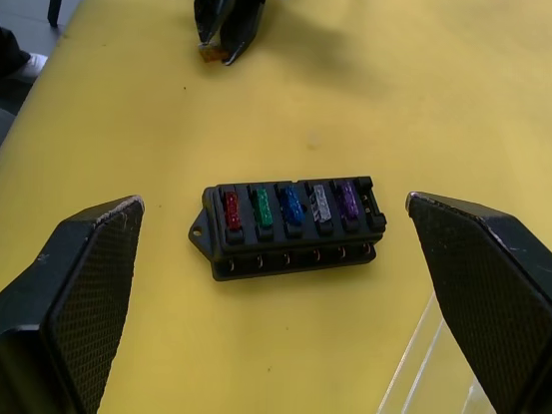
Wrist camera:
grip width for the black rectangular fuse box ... 5 centimetres.
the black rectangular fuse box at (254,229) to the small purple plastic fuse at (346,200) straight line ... 5 centimetres.
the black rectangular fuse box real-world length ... 10 centimetres.
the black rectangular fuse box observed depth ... 19 centimetres.
